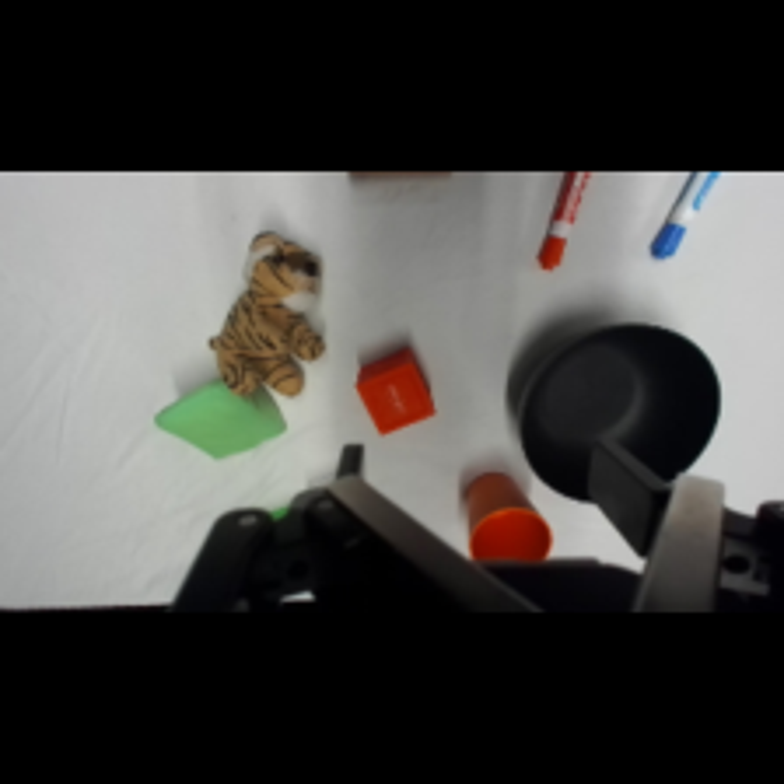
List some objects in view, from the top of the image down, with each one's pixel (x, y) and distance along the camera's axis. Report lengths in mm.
1. red marker: [572, 190]; 360 mm
2. blue marker: [691, 201]; 364 mm
3. tiger plush toy: [264, 337]; 345 mm
4. red box: [393, 390]; 386 mm
5. black bowl: [645, 390]; 425 mm
6. green block: [211, 418]; 394 mm
7. orange cup: [505, 523]; 456 mm

